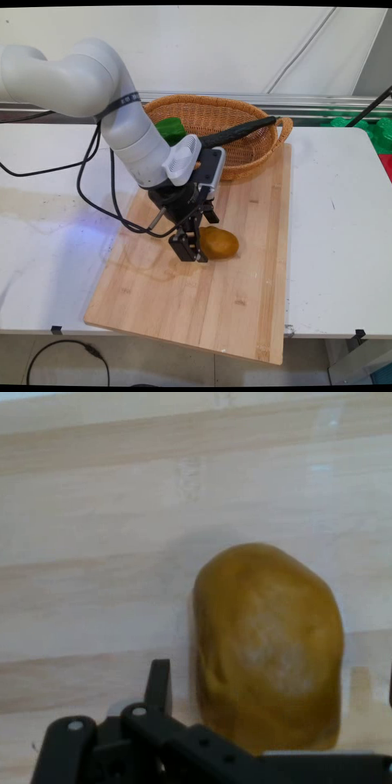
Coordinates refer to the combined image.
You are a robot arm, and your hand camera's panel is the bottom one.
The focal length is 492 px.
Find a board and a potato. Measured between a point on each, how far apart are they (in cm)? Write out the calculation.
Board: at (47, 556), depth: about 25.1 cm
Potato: at (268, 646), depth: about 18.1 cm
Gap across the image: about 10.7 cm
Depth gap = 25.1 - 18.1 = 7.0 cm
Total distance = sqrt(gap across the image^2 + depth gap^2) = sqrt(10.7^2 + 7.0^2) = 12.8 cm
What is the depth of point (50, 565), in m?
0.250
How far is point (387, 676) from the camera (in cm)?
22.7
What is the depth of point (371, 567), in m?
0.237
